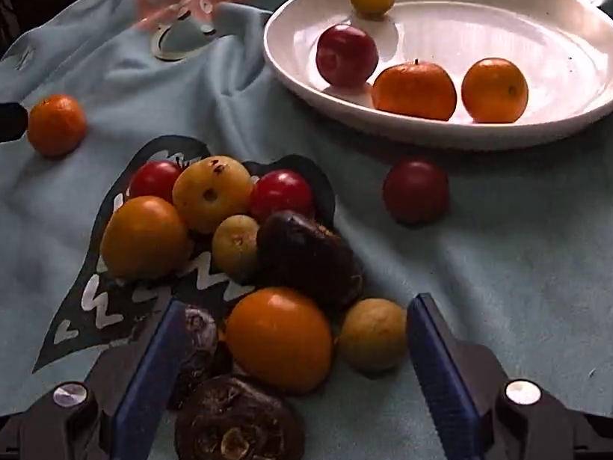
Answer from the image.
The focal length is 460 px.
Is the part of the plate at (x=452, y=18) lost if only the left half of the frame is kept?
Yes.
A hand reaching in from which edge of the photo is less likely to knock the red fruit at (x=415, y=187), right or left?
Left.
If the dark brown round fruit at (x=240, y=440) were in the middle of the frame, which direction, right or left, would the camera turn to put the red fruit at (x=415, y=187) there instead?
Right.
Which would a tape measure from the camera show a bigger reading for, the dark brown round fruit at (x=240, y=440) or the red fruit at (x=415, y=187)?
The red fruit.
